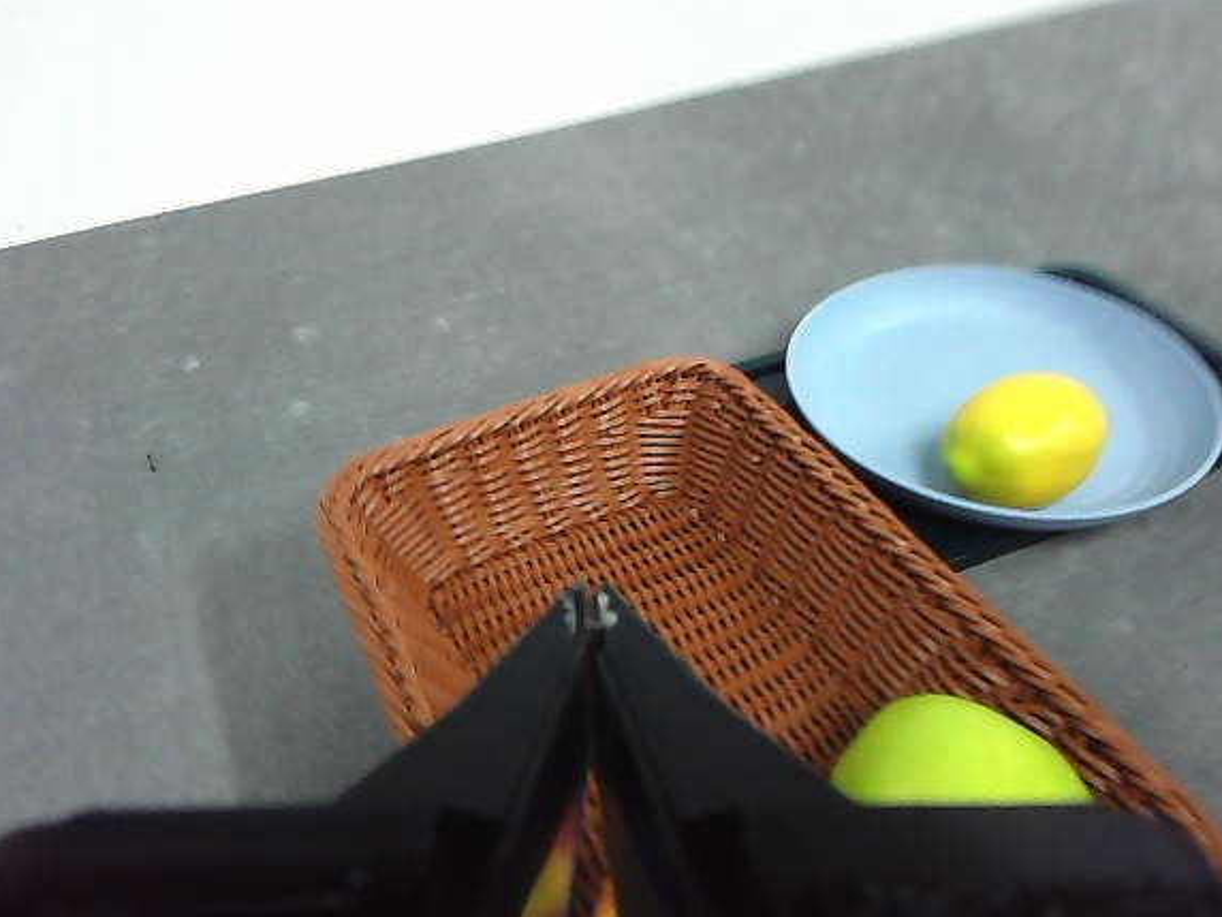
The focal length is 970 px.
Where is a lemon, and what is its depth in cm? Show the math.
Location: (1026, 441)
Edge pixels: (960, 486), (1090, 393)
Apparent span = √((1090 − 960)² + (486 − 393)²) = 160 px
Real span ≈ 6.9 cm
Distance from the camera = focal length × real span / apparent span = 970 × 6.9 / 160 = 41.8 cm
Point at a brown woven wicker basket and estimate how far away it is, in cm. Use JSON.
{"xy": [654, 479], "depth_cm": 45.2}
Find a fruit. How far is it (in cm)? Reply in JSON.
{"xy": [930, 751], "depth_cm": 27.4}
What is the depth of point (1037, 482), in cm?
41.2
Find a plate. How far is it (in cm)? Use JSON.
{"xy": [898, 347], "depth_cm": 53.6}
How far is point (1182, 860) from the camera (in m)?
0.05
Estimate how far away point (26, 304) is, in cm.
61.8
